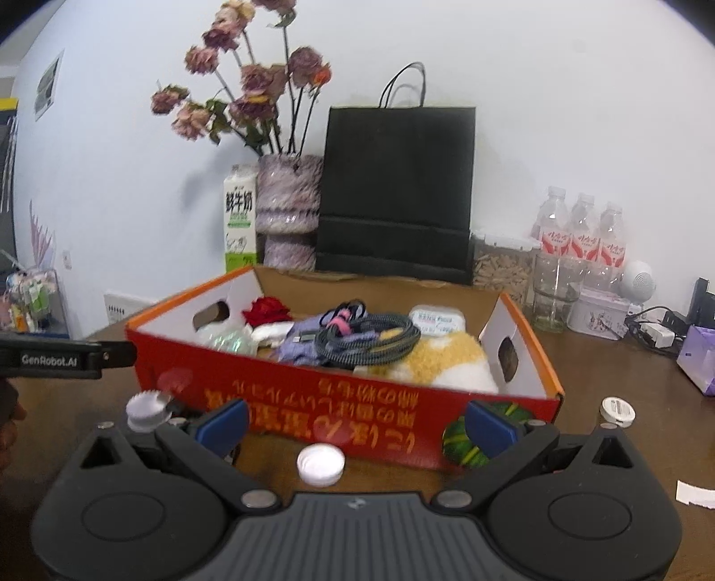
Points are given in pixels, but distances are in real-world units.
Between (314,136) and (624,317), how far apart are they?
2.200ft

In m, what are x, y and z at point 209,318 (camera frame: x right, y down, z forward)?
(-0.159, -0.004, 0.334)

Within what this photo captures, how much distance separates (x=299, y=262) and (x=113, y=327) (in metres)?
0.351

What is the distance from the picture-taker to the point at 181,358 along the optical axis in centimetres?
21.6

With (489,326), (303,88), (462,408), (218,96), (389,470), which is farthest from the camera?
(218,96)

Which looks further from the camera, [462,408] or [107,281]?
[107,281]

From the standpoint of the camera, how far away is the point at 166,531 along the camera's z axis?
4.1 cm

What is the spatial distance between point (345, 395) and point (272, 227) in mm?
453

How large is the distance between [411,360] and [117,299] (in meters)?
1.194

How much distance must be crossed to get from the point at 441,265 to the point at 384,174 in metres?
0.172

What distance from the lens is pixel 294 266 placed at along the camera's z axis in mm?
604

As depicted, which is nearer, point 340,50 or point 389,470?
point 389,470

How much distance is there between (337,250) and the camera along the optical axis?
556 millimetres

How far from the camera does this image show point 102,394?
0.815ft

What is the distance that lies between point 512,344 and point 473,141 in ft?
1.053

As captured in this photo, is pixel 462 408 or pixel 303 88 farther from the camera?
pixel 303 88

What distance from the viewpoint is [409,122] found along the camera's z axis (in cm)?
45.2

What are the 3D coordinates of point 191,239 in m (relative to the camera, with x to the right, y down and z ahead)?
(-0.445, -0.224, 0.795)

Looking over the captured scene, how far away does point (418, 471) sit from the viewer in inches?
8.01

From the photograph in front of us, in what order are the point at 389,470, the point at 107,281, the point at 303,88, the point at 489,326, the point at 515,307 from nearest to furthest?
the point at 389,470, the point at 515,307, the point at 489,326, the point at 303,88, the point at 107,281

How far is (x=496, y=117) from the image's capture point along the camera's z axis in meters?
0.485

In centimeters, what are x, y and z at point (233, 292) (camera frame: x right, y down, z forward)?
(-14.9, -3.7, 38.0)

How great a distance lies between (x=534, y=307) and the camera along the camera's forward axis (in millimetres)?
470
